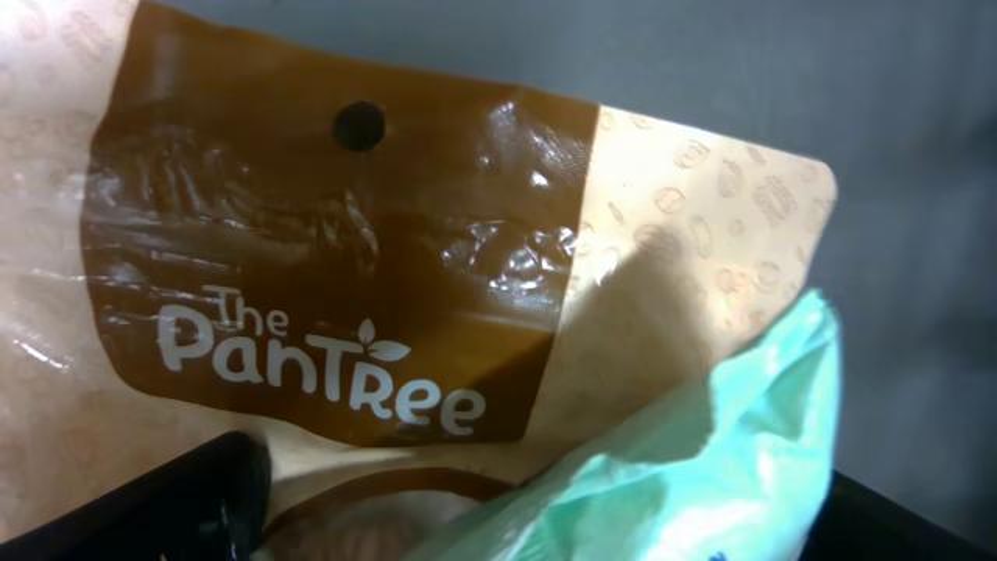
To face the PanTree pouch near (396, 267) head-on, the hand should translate 0.6 inches left and 1.5 inches up.
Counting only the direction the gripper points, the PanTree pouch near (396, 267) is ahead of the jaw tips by 0.2 inches.
